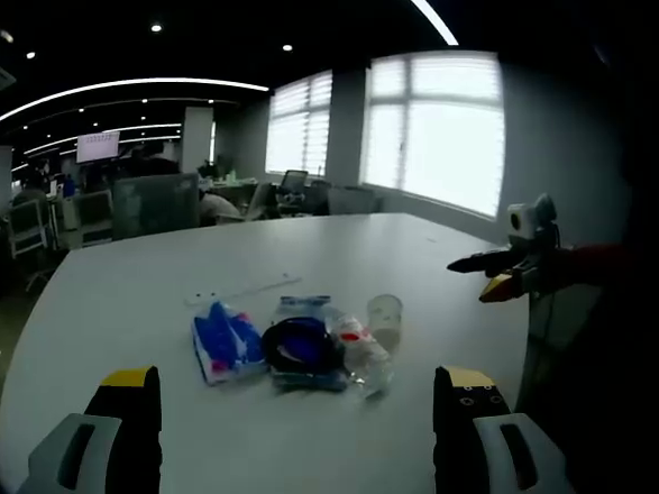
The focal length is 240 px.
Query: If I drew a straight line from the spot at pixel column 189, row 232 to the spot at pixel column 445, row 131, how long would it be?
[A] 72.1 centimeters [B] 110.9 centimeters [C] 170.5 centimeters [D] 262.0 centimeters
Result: [D]
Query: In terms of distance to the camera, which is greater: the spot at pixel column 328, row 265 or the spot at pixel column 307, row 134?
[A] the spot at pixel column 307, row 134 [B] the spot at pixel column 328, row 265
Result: [A]
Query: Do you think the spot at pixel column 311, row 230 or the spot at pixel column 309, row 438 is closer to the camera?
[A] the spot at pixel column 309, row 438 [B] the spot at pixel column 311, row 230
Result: [A]
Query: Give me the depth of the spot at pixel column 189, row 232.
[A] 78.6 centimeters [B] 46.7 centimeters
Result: [A]
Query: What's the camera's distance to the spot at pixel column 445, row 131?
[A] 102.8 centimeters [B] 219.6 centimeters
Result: [B]
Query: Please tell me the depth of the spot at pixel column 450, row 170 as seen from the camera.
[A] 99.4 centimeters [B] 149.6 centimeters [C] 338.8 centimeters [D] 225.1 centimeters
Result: [D]
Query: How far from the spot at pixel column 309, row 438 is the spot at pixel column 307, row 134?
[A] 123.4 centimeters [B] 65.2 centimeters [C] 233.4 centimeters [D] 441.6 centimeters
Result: [D]
